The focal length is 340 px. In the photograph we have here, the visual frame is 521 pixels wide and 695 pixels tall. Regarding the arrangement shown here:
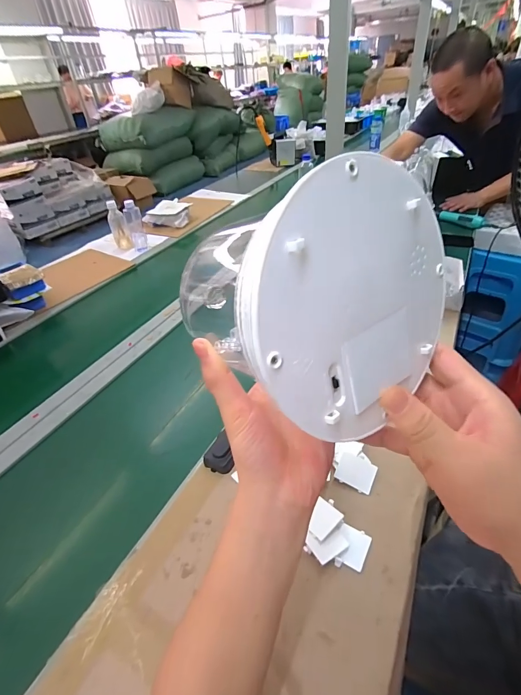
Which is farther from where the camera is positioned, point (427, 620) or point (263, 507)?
point (427, 620)

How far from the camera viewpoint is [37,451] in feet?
2.142

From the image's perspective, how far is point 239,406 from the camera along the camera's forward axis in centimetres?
23.8

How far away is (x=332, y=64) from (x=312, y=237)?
1.818 m

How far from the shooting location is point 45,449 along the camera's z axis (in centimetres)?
67.0

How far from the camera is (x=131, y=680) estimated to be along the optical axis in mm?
362

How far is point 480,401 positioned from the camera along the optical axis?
8.26 inches

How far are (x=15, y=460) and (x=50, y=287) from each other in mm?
591

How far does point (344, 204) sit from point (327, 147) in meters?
1.862

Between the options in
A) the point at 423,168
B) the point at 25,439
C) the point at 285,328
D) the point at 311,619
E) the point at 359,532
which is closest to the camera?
the point at 285,328

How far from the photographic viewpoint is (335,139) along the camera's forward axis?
5.474ft

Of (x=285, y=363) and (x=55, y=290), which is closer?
(x=285, y=363)

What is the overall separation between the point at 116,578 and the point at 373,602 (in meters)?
0.324

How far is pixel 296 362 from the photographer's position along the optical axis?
6.47 inches

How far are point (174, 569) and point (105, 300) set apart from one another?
93.8 cm

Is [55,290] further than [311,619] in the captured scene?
Yes

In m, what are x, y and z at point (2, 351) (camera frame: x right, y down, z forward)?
(-0.696, 0.012, 0.912)

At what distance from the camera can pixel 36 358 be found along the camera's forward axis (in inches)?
39.41

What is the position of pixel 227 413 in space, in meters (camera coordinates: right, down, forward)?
(-0.023, 0.047, 0.240)

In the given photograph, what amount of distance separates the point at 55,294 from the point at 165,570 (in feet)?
2.950

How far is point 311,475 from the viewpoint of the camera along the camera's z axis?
23.7cm

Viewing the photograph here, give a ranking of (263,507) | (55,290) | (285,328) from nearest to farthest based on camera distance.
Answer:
(285,328) → (263,507) → (55,290)

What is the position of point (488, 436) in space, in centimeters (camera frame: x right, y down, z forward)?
(13.5, 5.2, 19.9)
